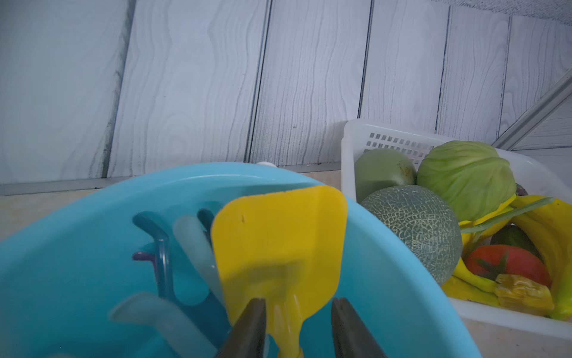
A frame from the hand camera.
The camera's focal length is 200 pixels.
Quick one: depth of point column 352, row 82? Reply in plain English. The depth of point column 352, row 82 is 32.0cm.
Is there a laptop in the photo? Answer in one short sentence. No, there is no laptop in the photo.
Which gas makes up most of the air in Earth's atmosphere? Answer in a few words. Nitrogen gas
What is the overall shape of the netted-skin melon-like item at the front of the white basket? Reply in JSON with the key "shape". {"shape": "round"}
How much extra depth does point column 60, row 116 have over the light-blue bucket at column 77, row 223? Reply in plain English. Subtracting the depth of the light-blue bucket at column 77, row 223 from that of point column 60, row 116 gives 15.5cm.
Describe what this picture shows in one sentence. A yellow flat-headed utensil and some blue items are in a light-blue tub, next to a white basket of fruit and vegetables, in front of a pale panelled wall.
